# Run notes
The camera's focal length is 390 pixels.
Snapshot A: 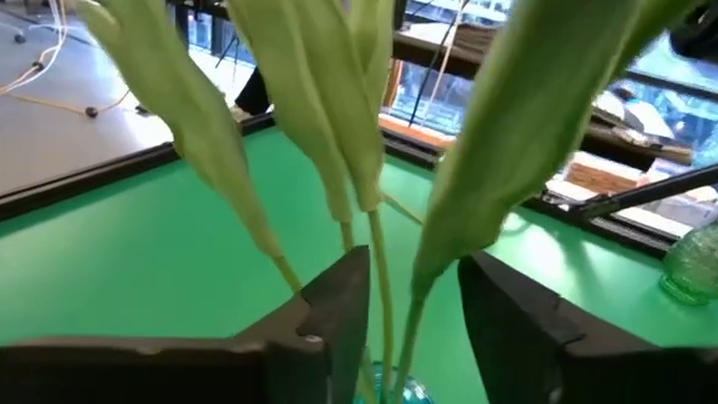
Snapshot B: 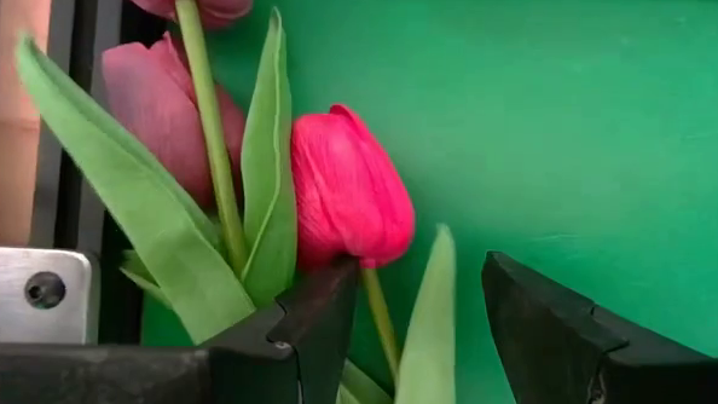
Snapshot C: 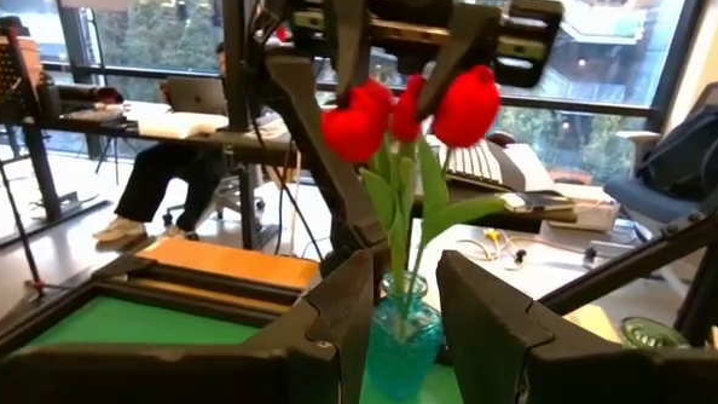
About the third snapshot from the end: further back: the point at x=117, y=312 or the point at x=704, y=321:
point at x=704, y=321
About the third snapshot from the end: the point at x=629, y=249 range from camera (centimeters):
54
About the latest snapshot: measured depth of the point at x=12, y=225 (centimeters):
257
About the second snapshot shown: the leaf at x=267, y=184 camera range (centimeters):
10
